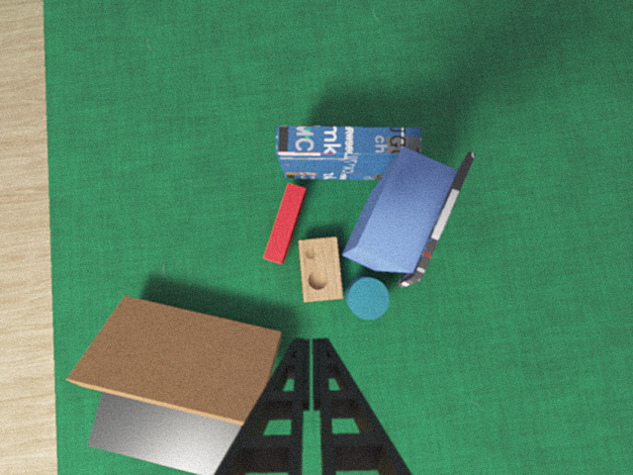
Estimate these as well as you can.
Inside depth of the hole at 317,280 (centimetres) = 0.7
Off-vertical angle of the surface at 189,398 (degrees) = 56
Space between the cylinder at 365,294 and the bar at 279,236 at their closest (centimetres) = 7.7
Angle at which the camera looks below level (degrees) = 84
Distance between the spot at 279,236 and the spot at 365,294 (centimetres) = 10.9
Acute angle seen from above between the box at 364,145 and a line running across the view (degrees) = 1
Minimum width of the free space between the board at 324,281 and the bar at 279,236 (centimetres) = 1.0
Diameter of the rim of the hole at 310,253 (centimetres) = 1.2
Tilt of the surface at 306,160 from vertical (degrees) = 0
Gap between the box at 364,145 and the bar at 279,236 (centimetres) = 1.2
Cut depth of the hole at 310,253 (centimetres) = 0.3
